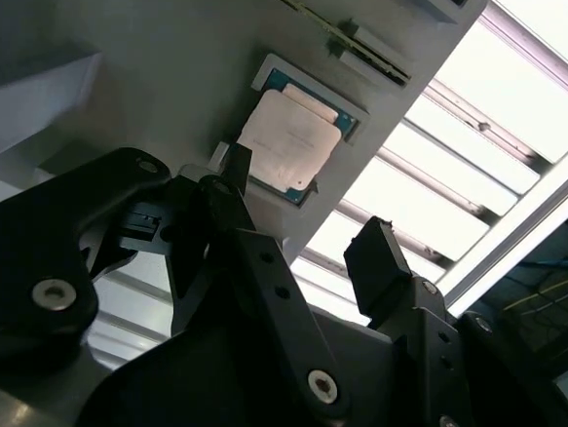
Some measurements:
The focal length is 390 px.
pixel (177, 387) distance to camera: 6.1 cm
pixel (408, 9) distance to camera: 17.2 cm
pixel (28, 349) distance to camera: 5.4 cm
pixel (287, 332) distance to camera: 6.9 cm
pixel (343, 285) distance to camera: 26.1 cm
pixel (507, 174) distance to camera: 22.3 cm
